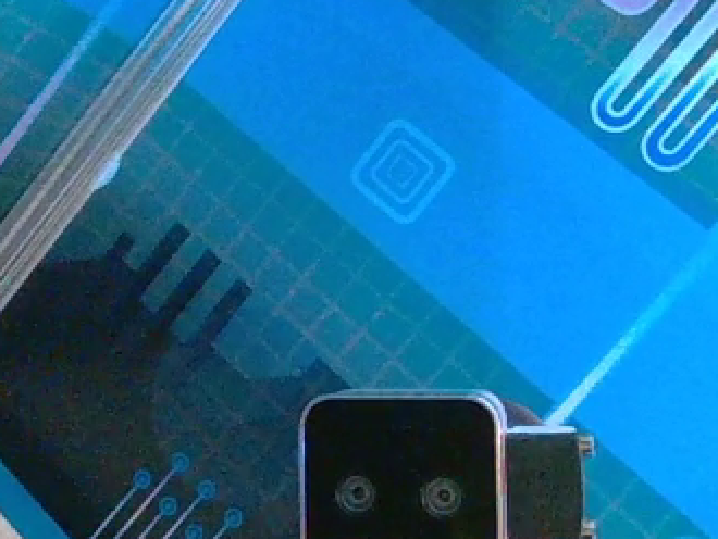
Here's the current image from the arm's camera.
Please determine how far apart the point at (x=260, y=124) and the point at (x=294, y=340) are. I need it in inches. No need to be exact.
Just about 8 inches.
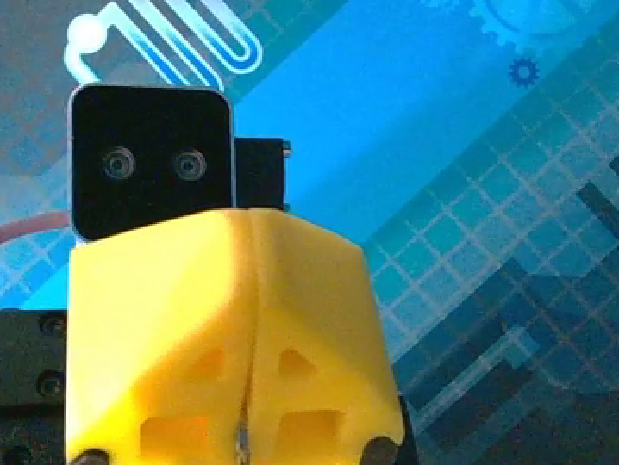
Please determine how far apart the point at (x=554, y=379) and the point at (x=164, y=288) are. I need it in inches. No need to be exact.
Just about 26 inches.
